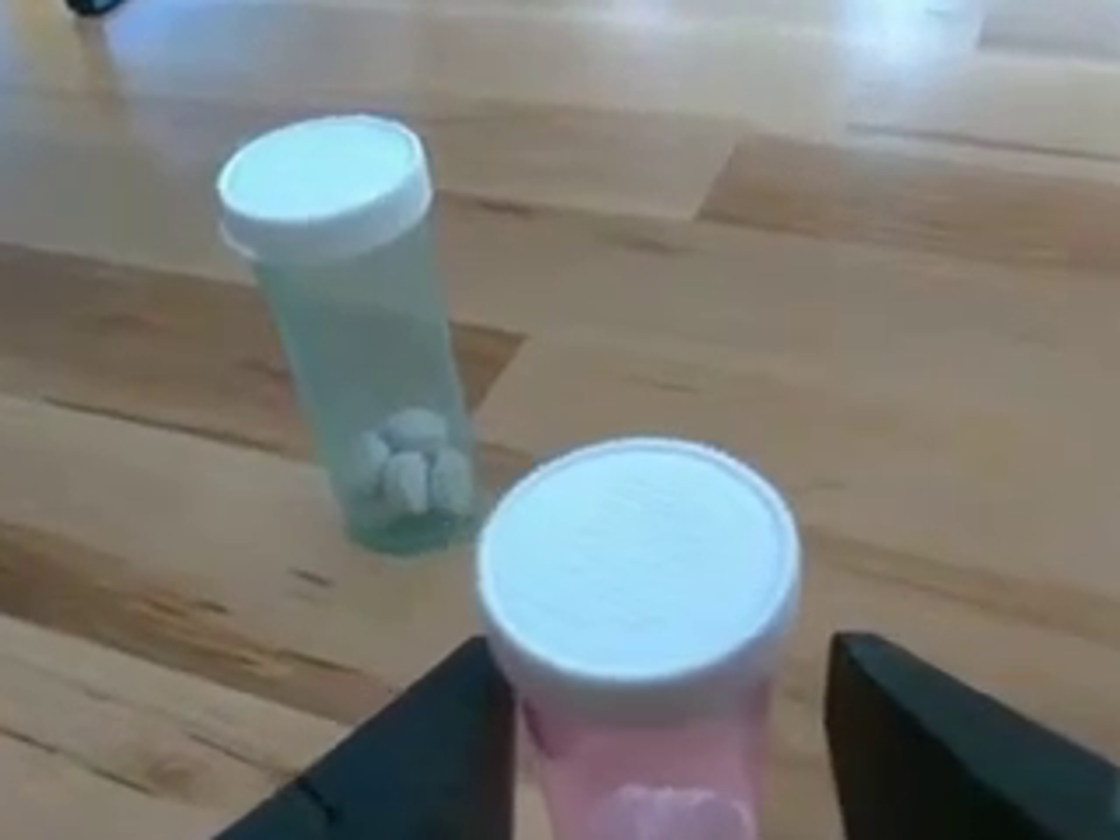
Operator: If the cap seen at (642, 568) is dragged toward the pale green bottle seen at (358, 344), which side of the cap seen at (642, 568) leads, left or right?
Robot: left
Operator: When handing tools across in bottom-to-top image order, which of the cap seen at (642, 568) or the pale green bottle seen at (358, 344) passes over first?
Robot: the cap
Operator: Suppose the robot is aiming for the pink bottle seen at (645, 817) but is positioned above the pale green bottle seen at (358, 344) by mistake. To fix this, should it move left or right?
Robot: right
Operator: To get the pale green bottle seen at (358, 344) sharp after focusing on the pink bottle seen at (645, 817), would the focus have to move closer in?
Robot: no
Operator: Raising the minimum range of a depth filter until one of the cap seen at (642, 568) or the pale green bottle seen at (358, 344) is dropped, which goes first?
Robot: the cap
